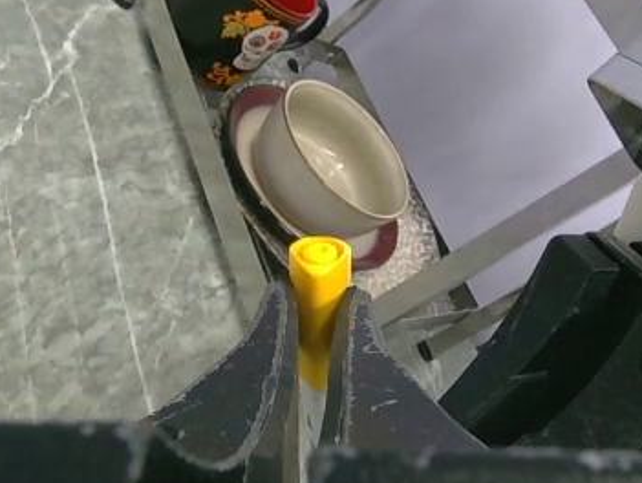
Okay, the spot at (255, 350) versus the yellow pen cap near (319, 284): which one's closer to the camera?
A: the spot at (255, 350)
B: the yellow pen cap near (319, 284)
A
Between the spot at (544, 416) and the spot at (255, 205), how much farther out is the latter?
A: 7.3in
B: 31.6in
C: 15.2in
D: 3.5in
C
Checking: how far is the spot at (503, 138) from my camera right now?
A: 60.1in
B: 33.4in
B
